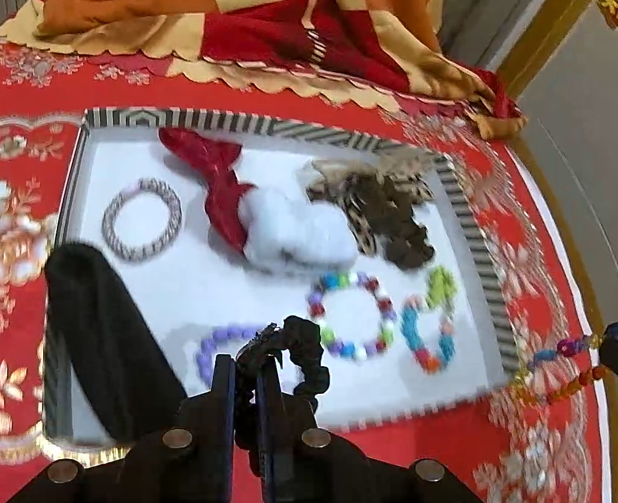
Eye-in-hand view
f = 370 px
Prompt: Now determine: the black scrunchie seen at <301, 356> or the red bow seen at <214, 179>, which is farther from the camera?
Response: The red bow.

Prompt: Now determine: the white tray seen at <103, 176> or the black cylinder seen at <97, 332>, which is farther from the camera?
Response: The white tray.

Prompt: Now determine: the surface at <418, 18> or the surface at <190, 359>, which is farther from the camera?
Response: The surface at <418, 18>.

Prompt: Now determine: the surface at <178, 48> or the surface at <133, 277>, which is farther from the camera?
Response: The surface at <178, 48>.

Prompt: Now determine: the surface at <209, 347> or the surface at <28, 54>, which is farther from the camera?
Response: The surface at <28, 54>.

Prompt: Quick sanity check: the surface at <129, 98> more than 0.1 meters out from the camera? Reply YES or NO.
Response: YES

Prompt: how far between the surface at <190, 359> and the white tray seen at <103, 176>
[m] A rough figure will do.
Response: That's roughly 0.15 meters.

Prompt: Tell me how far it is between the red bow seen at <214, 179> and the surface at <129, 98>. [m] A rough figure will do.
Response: It comes to 0.15 meters.

